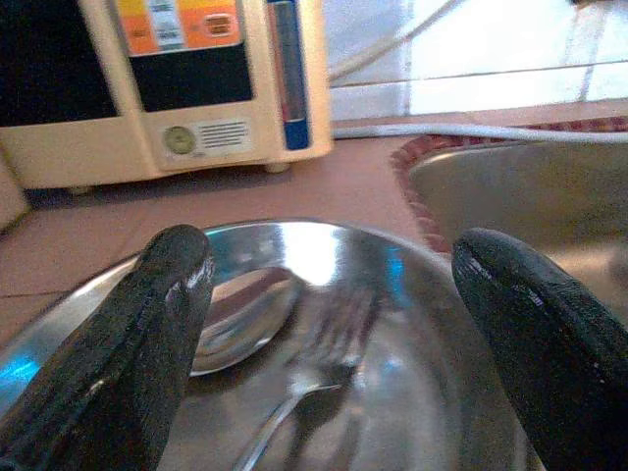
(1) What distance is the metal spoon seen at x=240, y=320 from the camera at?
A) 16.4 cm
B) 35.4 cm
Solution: A)
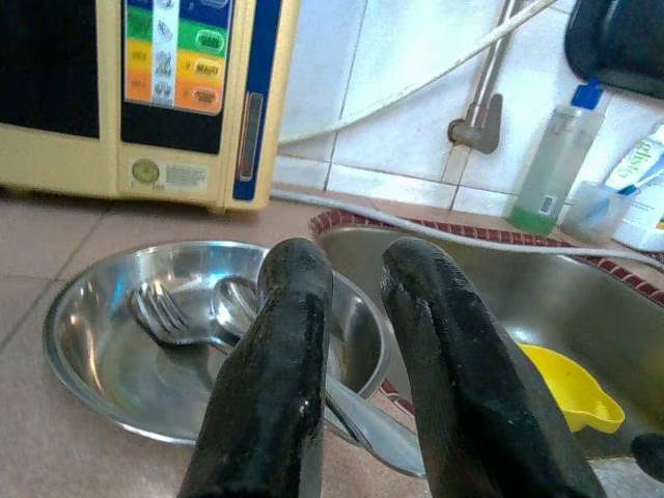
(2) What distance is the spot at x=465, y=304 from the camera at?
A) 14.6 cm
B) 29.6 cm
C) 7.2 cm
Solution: C)
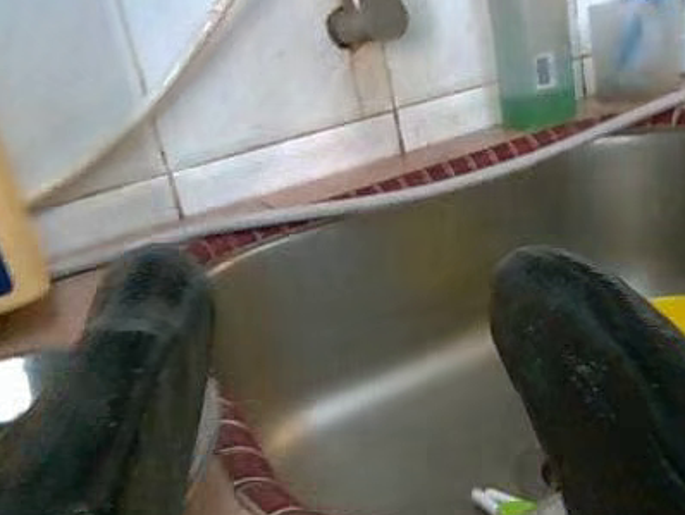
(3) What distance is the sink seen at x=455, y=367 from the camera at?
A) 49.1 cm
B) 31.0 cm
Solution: A)
